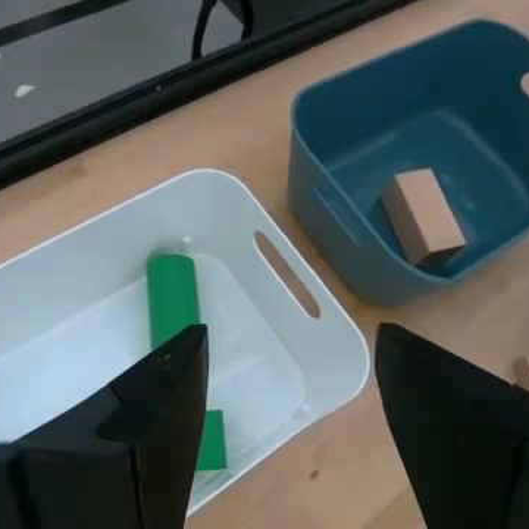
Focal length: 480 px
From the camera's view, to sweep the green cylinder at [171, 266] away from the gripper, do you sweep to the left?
yes
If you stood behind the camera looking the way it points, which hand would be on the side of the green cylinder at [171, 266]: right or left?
left
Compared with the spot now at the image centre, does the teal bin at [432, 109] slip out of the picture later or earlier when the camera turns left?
earlier
